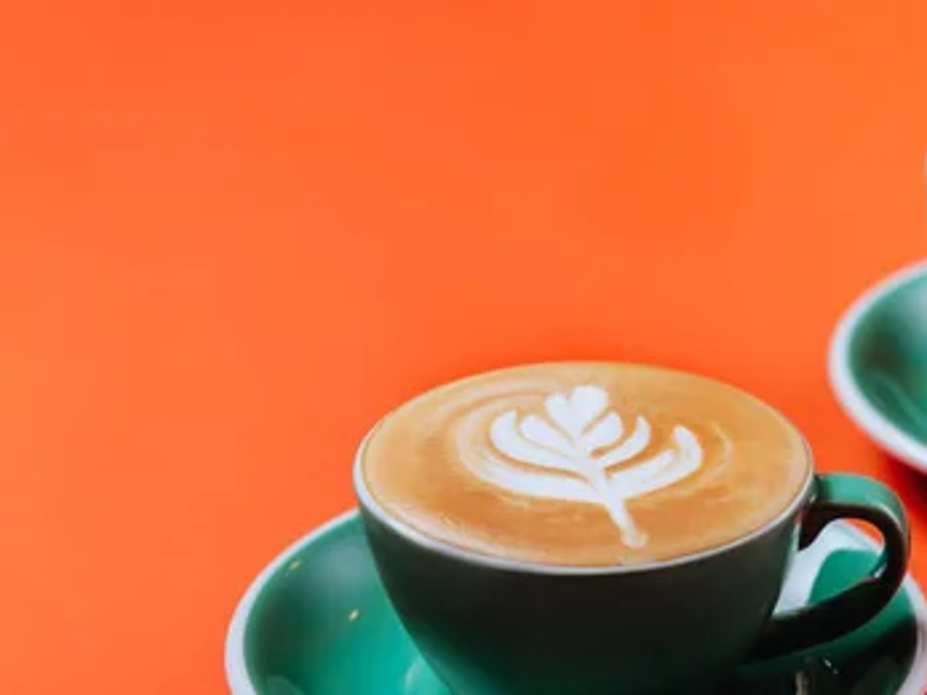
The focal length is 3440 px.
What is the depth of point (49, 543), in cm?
79.9
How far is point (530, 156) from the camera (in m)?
1.058
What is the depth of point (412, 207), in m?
1.020
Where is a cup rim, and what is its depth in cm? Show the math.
Position in the image: (575, 570)
Edge pixels: (361, 511), (810, 495)
Size in the image = sqrt((810 - 361)^2 + (511 - 495)^2) = 449 px
Real size: about 8.8 cm
Depth = focal length * real size / size in the image = 3440 * 8.8 / 449 = 67.4 cm
